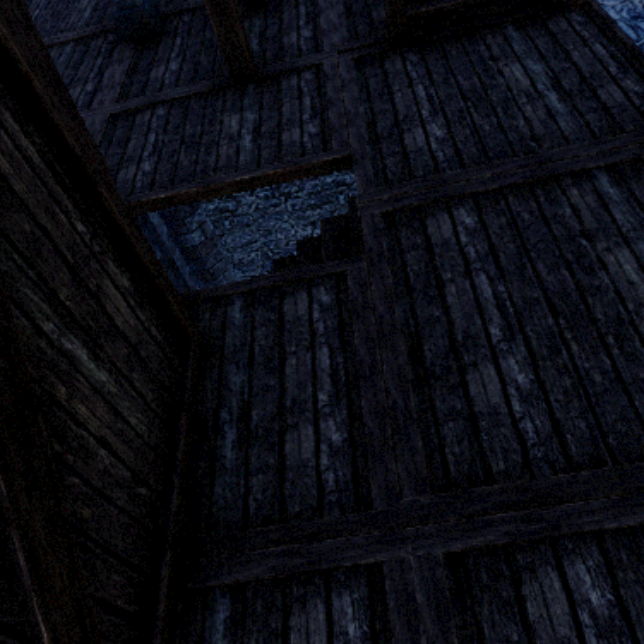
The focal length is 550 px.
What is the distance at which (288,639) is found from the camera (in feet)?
8.46

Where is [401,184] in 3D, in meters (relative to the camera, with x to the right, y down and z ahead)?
(0.71, -1.16, 5.01)

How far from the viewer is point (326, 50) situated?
7.23 metres

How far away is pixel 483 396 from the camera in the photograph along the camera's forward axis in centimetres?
334

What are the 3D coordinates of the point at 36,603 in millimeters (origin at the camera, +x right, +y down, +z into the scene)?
(-993, 988, 1838)

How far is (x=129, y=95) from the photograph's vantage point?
7730 millimetres

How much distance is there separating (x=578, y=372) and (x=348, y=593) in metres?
1.94

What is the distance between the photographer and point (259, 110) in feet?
21.8

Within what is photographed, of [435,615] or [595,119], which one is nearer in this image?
[435,615]

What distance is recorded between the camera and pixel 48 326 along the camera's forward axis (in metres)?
2.45

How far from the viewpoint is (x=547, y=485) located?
9.23ft

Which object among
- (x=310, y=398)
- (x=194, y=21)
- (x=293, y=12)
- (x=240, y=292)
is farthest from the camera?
(x=194, y=21)

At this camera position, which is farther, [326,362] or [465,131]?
[465,131]

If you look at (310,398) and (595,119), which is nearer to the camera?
(310,398)

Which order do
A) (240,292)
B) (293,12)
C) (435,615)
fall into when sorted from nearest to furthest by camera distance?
(435,615) < (240,292) < (293,12)

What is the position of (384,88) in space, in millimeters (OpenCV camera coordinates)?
(698, -2450, 6334)

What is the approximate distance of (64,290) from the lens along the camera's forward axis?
2636mm

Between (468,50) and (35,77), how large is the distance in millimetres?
5132

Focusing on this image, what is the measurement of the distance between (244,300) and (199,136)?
2.87m

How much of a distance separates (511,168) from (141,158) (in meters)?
3.97

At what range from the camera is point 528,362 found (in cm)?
344

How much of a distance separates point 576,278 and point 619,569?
6.81 ft

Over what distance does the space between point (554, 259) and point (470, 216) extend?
822 millimetres
